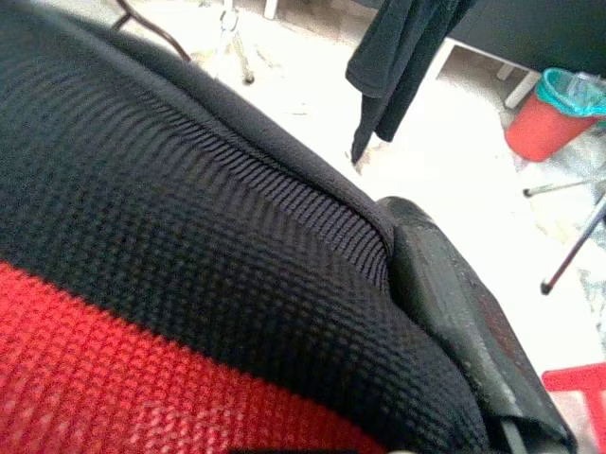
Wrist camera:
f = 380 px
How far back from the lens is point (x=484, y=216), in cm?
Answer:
about 113.5 centimeters
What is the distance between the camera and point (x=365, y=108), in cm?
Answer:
about 91.6 centimeters
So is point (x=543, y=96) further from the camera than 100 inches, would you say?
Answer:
nope
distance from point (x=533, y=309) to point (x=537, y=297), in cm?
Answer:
about 4.6 centimeters
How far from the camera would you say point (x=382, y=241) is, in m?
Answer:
about 0.071 meters
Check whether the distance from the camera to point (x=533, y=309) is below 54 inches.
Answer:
yep
